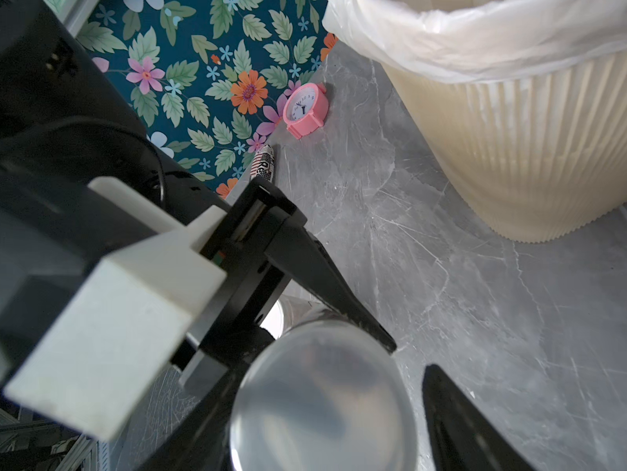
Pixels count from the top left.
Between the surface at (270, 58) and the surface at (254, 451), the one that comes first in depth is the surface at (254, 451).
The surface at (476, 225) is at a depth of 345mm.
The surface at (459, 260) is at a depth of 343mm.
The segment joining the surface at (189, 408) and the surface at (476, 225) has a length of 625mm.
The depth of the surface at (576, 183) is 174mm.
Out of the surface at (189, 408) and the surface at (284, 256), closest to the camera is the surface at (284, 256).
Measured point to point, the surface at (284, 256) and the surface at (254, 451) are 76mm apart.
